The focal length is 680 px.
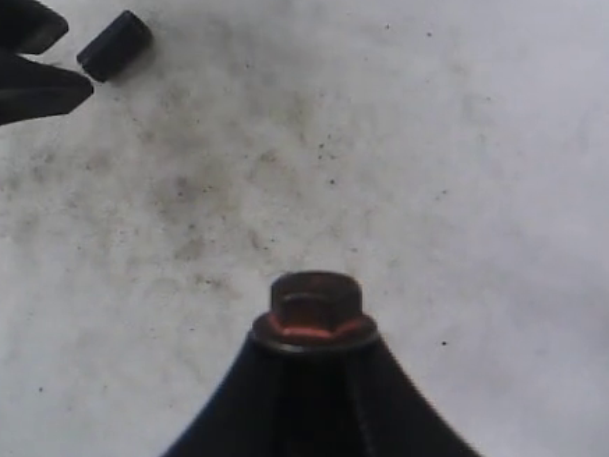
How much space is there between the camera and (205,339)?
1.019 ft

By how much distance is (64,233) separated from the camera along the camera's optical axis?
1.119 ft

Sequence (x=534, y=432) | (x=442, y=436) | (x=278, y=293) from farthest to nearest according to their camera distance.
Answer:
(x=534, y=432) > (x=278, y=293) > (x=442, y=436)

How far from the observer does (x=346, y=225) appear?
0.954 feet

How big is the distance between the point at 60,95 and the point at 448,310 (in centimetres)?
17.8

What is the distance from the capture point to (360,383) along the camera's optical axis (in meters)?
0.096

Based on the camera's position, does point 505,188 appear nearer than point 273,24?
Yes

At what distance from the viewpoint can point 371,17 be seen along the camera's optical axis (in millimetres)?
293

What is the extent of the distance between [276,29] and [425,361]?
16.0 cm

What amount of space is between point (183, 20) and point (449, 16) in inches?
5.04

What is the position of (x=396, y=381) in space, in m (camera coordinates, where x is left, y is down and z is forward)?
(-0.013, 0.021, 0.097)

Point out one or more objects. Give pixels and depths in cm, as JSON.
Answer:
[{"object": "bolt", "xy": [314, 307], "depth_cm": 10.8}]

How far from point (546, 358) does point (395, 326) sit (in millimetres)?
59

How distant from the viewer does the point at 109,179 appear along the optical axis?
334 millimetres

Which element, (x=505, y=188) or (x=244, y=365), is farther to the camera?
(x=505, y=188)

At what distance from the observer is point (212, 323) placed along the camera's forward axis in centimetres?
31.0

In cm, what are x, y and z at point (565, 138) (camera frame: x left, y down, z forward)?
(-10.1, -3.5, 26.2)

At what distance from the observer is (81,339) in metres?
0.333
